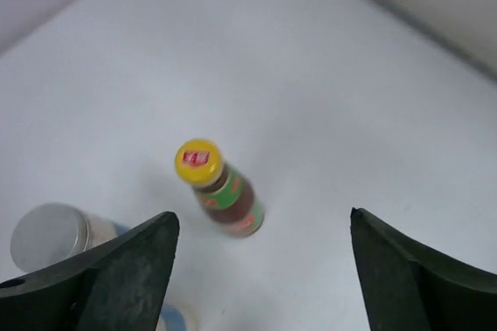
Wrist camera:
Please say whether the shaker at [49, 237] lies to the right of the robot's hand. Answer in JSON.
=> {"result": false}
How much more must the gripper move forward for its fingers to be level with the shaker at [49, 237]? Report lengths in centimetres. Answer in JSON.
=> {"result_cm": 5.5}
